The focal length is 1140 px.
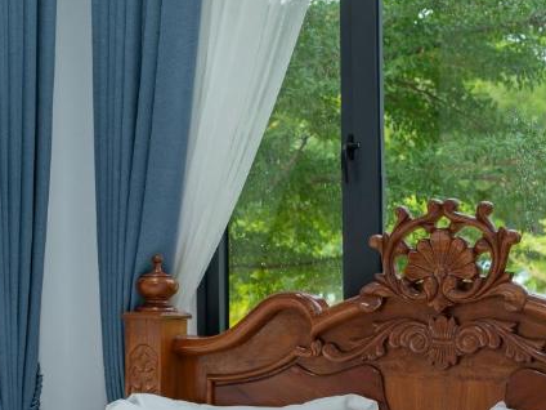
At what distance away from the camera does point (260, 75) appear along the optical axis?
3.04m

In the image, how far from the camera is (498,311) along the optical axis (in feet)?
8.64

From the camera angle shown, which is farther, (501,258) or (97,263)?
(97,263)

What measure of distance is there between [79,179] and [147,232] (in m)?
0.46

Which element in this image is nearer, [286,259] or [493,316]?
[493,316]

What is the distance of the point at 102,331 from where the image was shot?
3.23m

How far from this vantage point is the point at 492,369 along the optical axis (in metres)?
2.61

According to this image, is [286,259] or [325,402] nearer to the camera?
[325,402]

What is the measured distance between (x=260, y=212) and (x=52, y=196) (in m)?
0.66

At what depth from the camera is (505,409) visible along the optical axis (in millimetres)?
2511

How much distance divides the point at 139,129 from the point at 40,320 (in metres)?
0.63

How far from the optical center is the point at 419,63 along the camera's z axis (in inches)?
119

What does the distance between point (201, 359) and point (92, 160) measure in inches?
32.1

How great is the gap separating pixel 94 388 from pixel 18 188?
716 millimetres

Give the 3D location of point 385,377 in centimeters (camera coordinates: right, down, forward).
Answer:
(27, 41, 274)

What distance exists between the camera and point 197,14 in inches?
124

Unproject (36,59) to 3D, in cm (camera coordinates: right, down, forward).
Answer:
(-67, -41, 322)

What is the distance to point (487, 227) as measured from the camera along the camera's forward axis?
2.65 meters

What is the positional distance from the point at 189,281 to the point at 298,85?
2.04 ft

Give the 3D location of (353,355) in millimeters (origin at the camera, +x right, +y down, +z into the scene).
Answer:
(195, 366, 2790)

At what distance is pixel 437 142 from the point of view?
2.98 m
